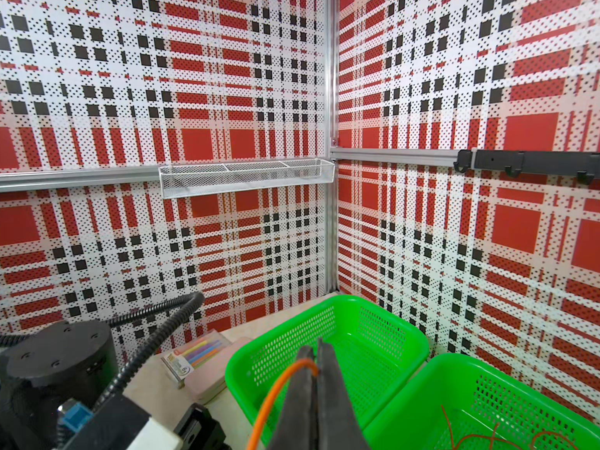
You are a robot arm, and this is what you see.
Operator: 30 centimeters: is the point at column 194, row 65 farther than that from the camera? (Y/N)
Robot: Y.
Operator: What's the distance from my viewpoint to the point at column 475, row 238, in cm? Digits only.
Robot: 50.0
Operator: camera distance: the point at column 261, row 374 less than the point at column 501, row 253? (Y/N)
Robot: N.
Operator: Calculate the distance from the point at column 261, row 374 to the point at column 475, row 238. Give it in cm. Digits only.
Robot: 51.4
